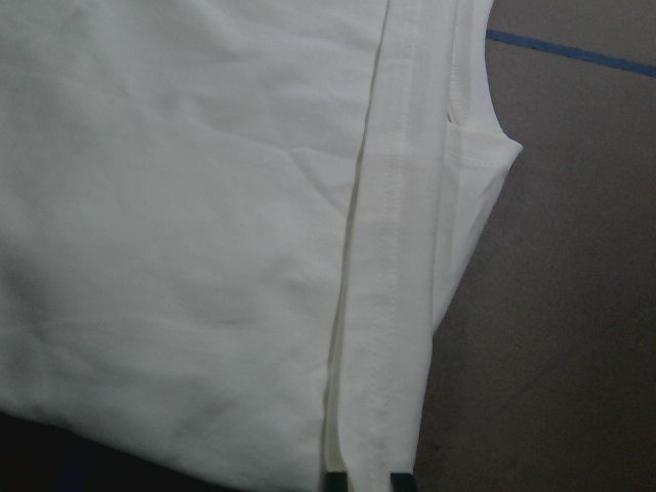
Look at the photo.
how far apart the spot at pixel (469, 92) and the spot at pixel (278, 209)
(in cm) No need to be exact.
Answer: 14 cm
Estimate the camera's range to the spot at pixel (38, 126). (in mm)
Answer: 221 mm
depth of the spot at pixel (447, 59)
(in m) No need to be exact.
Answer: 0.29 m
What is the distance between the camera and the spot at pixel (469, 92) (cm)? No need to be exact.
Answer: 28 cm
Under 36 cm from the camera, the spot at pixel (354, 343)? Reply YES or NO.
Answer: YES
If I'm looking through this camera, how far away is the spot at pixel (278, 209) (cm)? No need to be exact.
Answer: 22 cm
